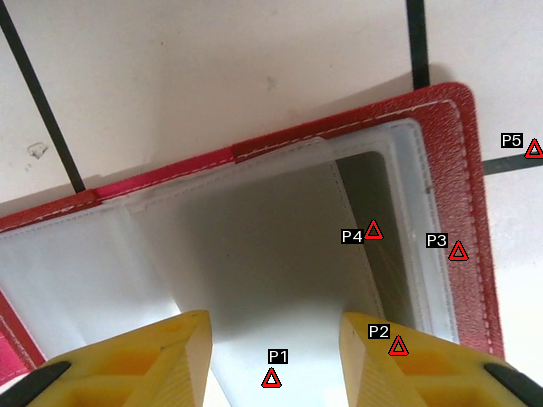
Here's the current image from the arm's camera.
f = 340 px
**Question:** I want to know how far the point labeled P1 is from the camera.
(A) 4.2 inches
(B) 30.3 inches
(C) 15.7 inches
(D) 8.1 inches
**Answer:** A

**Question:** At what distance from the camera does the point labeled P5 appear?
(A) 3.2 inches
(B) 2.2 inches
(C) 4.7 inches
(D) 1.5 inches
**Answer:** A

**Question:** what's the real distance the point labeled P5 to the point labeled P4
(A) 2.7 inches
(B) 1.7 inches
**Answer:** B

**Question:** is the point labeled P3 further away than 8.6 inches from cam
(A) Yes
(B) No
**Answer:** B

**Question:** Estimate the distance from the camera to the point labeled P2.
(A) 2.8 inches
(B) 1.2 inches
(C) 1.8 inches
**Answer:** A

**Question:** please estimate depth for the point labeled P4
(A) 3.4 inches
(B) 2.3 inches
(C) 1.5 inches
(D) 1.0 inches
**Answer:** A

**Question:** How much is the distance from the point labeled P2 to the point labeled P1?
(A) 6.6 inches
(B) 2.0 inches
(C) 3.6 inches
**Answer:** B

